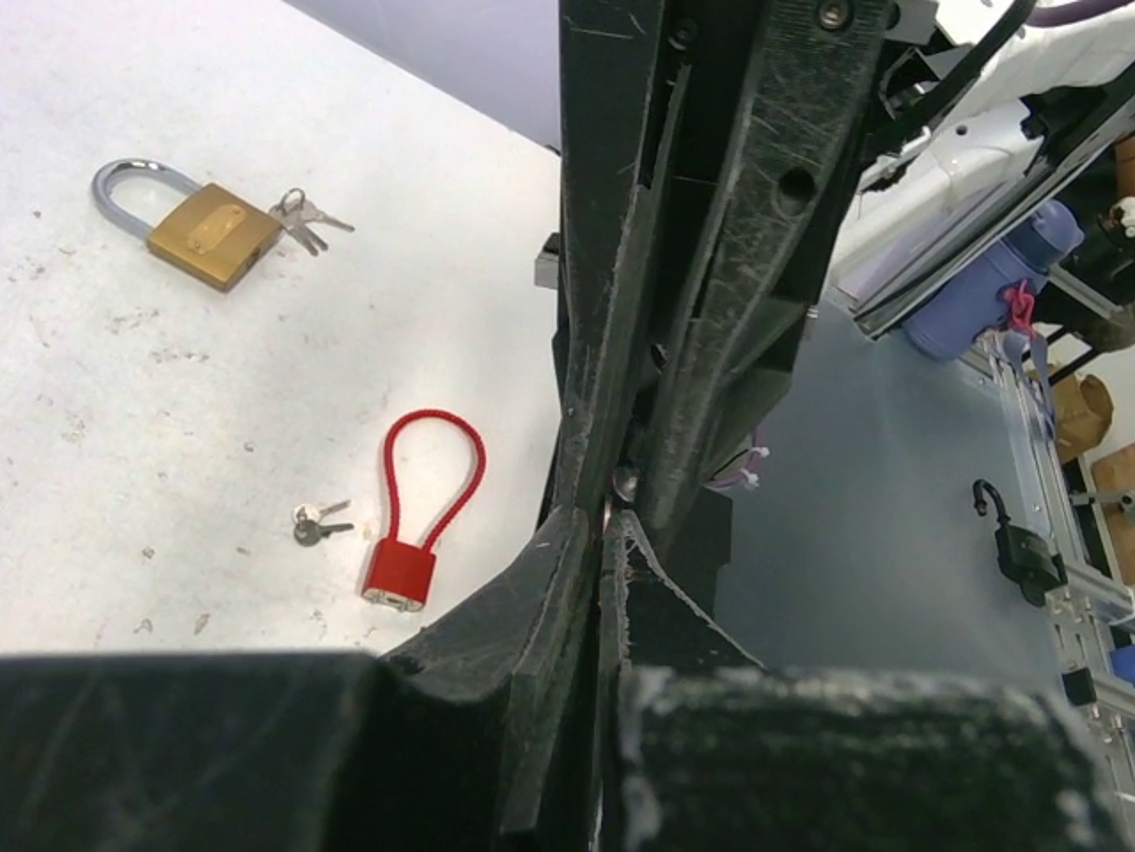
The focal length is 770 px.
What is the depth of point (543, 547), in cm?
11.8
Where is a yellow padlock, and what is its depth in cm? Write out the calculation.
Pixel: (213, 235)
Opposite edges: (98, 170), (256, 259)
Apparent span = √((256 - 98)² + (259 - 170)²) = 181 px
True span ≈ 10.6 cm
Distance = focal length · true span / apparent span = 770 · 10.6 / 181 = 45.1 cm
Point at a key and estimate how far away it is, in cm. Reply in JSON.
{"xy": [313, 531], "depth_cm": 42.6}
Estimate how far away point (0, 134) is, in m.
0.454
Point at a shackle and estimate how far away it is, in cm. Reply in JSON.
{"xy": [119, 169], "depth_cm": 47.7}
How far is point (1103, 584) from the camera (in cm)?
77.5
